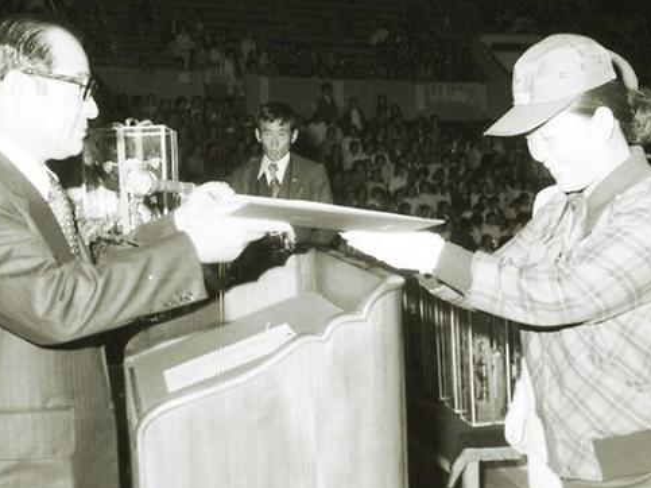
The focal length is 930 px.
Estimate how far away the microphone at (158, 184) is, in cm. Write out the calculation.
Edge pixels: (125, 177), (190, 193)
Actual size across the line of sight ≈ 21.6 cm
Size in the image = √((190 − 125)² + (193 − 177)²) = 67 px
Depth = focal length × actual size ÷ size in the image = 930 × 21.6 ÷ 67 = 299.8 cm
